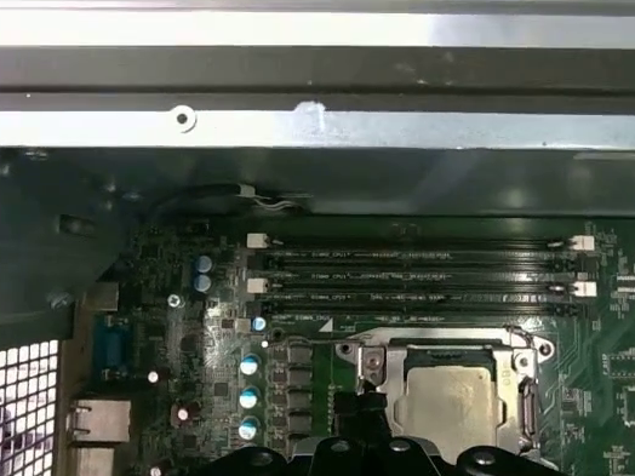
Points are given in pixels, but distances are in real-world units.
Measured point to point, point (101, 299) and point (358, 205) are 118 millimetres apart.
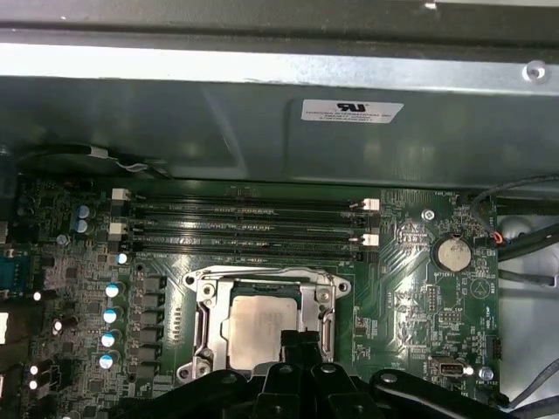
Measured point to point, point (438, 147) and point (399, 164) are 31 millimetres apart.
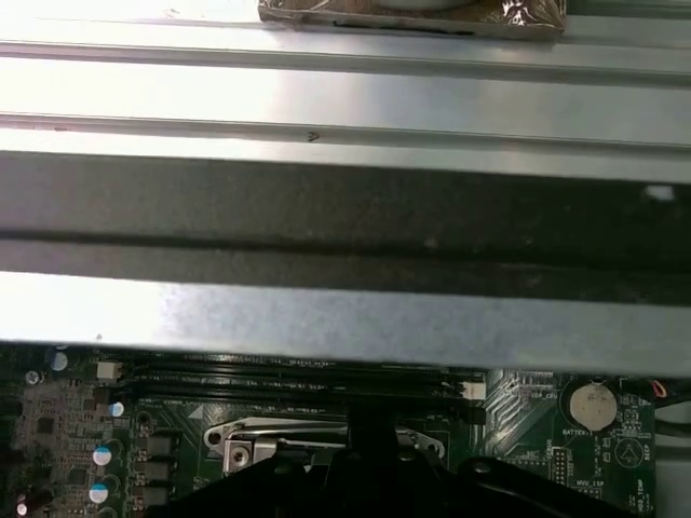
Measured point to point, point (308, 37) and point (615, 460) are 250 millimetres apart.
